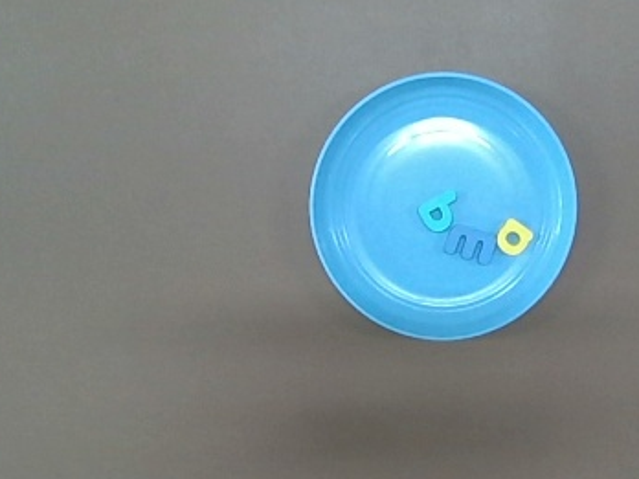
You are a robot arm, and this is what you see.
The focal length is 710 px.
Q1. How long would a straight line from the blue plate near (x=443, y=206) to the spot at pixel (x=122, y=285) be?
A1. approximately 26.4 centimetres

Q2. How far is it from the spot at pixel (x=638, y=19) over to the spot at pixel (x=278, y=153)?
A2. approximately 28.4 centimetres

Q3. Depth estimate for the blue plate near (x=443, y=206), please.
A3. approximately 53.6 centimetres

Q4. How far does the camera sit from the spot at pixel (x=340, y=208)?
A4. approximately 54.7 centimetres

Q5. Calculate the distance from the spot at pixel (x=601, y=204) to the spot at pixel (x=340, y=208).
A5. approximately 19.9 centimetres

